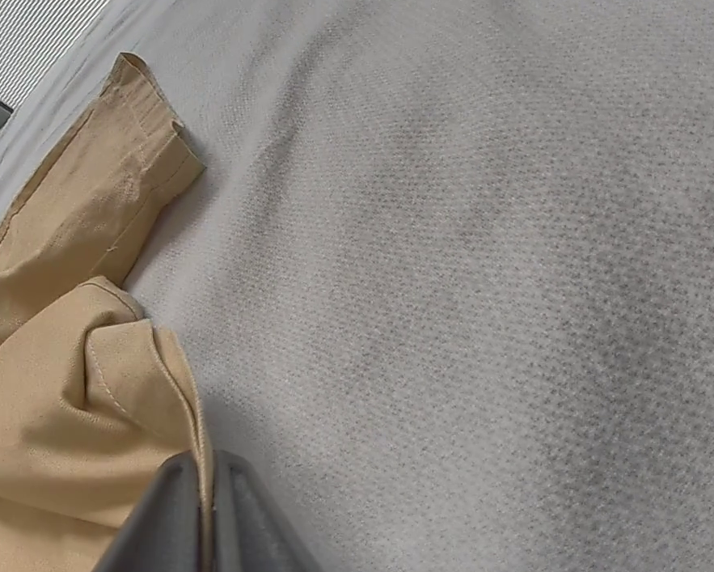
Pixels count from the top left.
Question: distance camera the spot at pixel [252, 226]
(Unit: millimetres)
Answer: 138

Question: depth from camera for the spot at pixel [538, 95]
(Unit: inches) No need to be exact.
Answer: 4

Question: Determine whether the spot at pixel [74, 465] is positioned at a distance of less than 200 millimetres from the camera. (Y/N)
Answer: Y

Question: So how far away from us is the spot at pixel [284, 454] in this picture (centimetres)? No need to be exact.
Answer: 10

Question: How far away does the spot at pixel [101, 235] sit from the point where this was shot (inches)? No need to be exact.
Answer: 6

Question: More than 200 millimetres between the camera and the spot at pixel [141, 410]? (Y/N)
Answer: N

